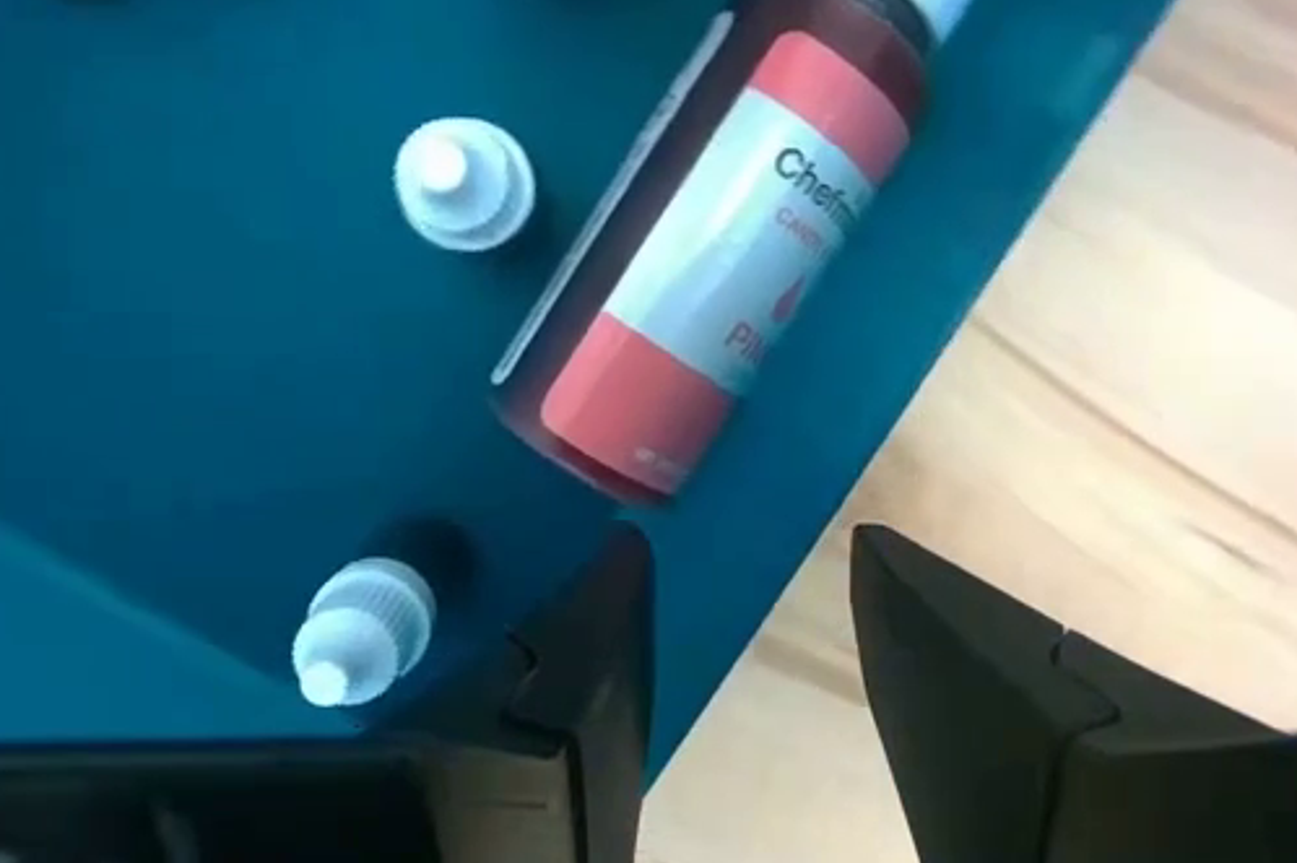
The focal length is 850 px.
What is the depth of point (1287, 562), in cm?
16.9
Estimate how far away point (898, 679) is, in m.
0.088
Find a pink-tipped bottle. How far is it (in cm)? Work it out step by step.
Position in the image: (778, 133)
Endpoints: (650, 123), (837, 245)
Span in the image = √((837 − 650)² + (245 − 123)²) = 223 px
Actual span ≈ 3.2 cm
Distance from the camera = focal length × actual span ÷ span in the image = 850 × 3.2 ÷ 223 = 12.2 cm
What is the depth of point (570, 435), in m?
0.117
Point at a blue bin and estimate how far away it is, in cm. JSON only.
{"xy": [170, 352], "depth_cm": 15.0}
